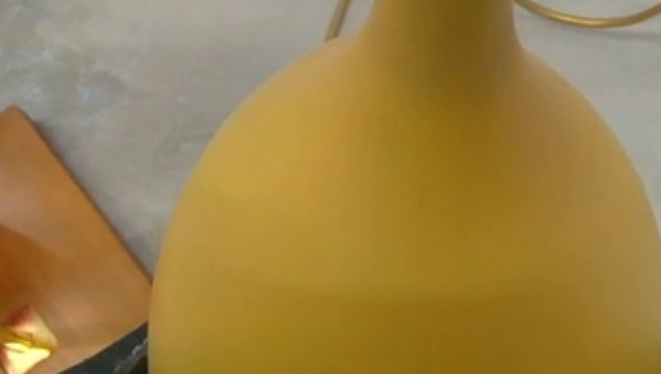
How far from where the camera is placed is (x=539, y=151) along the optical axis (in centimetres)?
8.1

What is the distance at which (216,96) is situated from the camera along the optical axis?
448 millimetres

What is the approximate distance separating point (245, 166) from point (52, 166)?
14.45 inches

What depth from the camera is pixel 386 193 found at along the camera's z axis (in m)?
0.078

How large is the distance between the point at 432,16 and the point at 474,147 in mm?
13

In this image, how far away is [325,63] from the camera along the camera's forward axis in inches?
3.36

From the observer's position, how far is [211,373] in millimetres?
86

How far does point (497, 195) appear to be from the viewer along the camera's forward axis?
7.8 centimetres

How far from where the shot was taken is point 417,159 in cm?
7.8

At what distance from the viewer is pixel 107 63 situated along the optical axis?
1.516 ft

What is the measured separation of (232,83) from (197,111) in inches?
0.93

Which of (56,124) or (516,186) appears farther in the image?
(56,124)

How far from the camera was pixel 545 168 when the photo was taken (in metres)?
0.081

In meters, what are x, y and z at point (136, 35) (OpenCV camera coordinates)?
(-0.105, -0.084, 0.466)

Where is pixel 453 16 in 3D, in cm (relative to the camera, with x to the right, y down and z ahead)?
(1.1, -1.5, 7.3)

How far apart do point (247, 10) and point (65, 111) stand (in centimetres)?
11.0

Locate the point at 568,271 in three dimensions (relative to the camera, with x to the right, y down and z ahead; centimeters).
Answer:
(2.4, 0.8, 8.1)

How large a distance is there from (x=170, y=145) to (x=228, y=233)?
365 millimetres

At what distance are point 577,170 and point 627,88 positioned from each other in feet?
1.194
